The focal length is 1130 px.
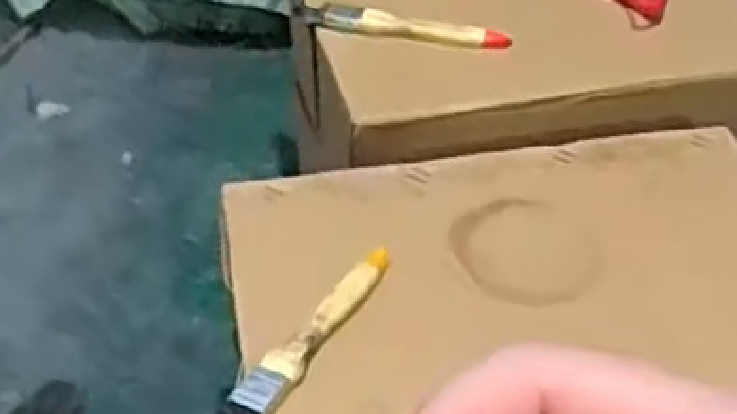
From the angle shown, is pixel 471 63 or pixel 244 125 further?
pixel 244 125

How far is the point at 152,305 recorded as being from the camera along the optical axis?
99.7 centimetres

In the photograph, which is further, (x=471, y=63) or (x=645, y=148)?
(x=471, y=63)

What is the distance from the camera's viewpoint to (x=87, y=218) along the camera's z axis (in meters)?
1.062

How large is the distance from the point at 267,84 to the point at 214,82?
57 mm

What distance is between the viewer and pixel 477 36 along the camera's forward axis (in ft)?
2.779

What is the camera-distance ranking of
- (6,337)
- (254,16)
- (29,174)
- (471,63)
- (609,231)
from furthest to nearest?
1. (254,16)
2. (29,174)
3. (6,337)
4. (471,63)
5. (609,231)

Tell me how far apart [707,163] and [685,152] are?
0.019 m

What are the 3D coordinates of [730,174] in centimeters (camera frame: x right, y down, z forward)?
(23.4, -2.1, 71.4)

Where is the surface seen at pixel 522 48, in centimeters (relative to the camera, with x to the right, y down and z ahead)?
(11.9, -12.3, 87.1)

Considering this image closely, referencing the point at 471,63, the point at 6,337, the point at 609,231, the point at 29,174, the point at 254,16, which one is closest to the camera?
the point at 609,231

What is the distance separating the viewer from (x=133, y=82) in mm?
1221

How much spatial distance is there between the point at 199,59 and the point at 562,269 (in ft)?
2.244

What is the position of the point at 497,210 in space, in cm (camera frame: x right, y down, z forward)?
(8.2, 0.2, 70.9)

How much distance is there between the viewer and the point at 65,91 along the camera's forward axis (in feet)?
3.981

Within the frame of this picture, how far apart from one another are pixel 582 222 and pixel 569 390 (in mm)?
508

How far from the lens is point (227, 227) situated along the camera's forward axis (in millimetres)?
706

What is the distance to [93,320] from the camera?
98.4 centimetres

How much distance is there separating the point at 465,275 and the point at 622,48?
0.280 metres

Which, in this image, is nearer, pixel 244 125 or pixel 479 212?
pixel 479 212

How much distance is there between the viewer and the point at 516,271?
0.673 m

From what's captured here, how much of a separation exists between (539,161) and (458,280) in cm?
12.7

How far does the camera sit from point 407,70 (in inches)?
34.54
